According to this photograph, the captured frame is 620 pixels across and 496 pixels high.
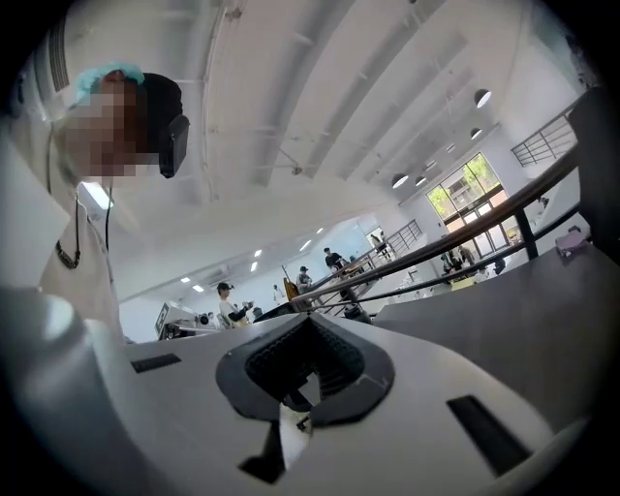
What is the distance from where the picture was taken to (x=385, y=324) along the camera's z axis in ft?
2.339

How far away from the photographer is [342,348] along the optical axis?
0.073m

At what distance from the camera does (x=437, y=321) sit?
0.464 meters
